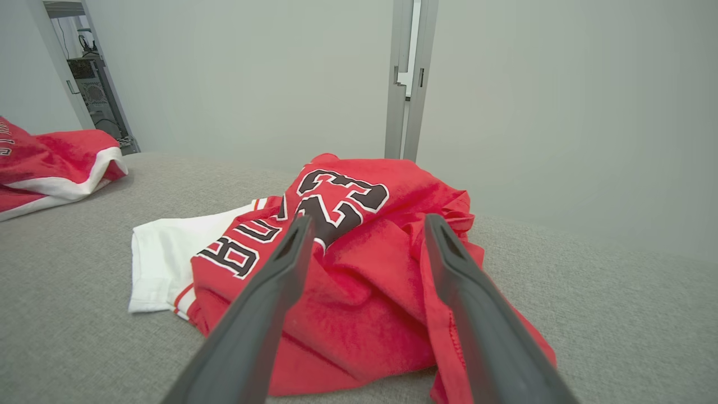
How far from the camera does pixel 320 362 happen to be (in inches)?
6.18

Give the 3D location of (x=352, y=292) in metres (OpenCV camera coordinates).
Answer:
(-0.004, 0.054, 0.164)

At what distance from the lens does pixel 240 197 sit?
13.84 inches

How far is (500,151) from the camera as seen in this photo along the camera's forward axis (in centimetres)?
55.6

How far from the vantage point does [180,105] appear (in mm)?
832

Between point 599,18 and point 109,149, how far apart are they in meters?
0.744

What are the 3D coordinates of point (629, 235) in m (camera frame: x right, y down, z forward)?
(0.539, 0.067, 0.533)

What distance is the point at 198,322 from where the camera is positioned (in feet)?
0.601

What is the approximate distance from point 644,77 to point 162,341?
70.1 cm

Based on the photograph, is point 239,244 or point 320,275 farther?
point 239,244

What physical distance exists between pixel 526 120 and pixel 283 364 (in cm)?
56.1

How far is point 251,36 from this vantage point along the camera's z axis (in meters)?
0.642

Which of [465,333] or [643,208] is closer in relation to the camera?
[465,333]

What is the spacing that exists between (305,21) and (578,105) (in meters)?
0.553

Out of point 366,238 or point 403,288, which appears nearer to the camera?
point 403,288

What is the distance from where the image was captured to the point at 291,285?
0.085m

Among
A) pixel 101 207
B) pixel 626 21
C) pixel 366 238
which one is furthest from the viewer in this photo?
pixel 626 21

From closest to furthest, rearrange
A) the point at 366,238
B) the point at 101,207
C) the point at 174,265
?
the point at 366,238 → the point at 174,265 → the point at 101,207

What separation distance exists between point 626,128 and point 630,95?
0.186 feet

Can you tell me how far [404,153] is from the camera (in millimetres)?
636

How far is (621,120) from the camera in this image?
1.499ft

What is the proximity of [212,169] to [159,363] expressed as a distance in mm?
327

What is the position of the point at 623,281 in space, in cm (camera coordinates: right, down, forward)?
(24.4, 7.4, 24.6)
